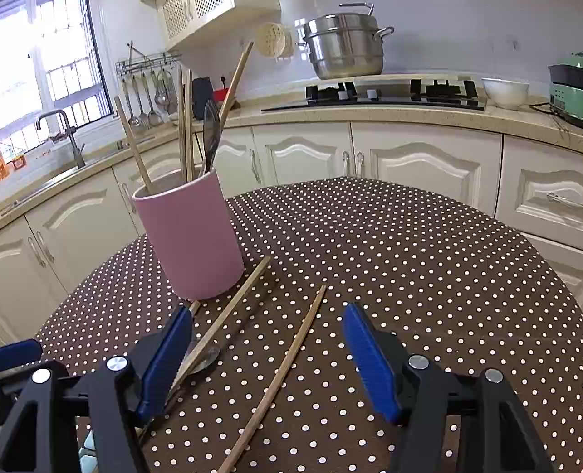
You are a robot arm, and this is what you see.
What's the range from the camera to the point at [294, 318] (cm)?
Around 21.2 cm.

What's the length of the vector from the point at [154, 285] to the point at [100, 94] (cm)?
Around 172.0 cm.

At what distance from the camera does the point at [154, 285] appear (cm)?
About 27.6 cm from the camera.

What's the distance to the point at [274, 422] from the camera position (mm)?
It's roughly 139 mm from the lens.

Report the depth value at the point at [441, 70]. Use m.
About 0.860 m from the camera.

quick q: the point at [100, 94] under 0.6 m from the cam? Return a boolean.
False

